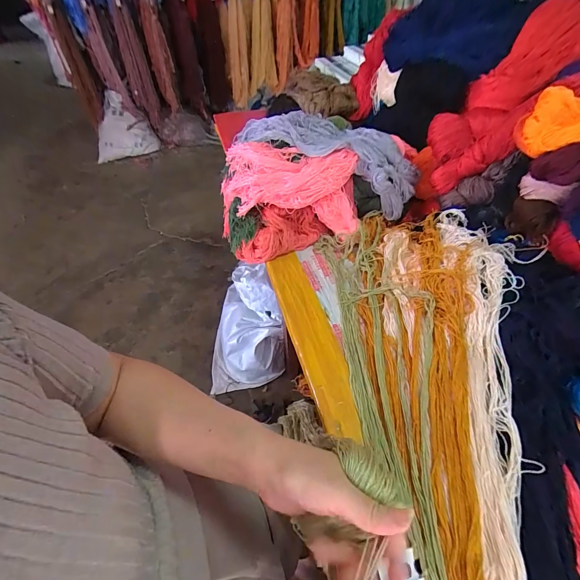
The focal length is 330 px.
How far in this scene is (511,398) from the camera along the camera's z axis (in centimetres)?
40.1

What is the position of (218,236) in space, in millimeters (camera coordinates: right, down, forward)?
(-344, -258, 1609)

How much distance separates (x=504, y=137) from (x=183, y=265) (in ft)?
4.153

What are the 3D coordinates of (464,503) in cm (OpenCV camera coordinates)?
(17.3, 21.1, 33.2)

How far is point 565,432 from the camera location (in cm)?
39.5

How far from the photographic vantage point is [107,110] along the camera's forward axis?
82.21 inches

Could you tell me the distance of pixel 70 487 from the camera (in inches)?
8.38

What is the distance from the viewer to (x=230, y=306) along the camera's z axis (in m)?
1.137

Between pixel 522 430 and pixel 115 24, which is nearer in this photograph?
pixel 522 430

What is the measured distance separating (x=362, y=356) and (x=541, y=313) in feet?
0.832

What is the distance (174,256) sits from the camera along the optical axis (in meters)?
1.539

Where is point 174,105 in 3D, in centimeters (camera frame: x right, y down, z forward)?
(-74.4, -118.4, 215.0)

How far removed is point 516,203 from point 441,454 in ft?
1.291

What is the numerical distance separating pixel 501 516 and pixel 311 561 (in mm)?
447

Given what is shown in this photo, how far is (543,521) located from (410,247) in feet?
1.356

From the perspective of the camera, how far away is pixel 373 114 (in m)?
0.860

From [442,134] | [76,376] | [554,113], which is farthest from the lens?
[442,134]

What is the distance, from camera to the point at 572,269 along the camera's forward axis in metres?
0.461

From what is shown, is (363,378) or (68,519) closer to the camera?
(68,519)

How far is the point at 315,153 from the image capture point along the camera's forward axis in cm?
66.0

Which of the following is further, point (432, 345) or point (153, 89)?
point (153, 89)

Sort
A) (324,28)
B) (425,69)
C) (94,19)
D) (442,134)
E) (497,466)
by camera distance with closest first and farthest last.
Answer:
1. (497,466)
2. (442,134)
3. (425,69)
4. (94,19)
5. (324,28)

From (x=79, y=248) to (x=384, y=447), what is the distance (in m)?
1.844
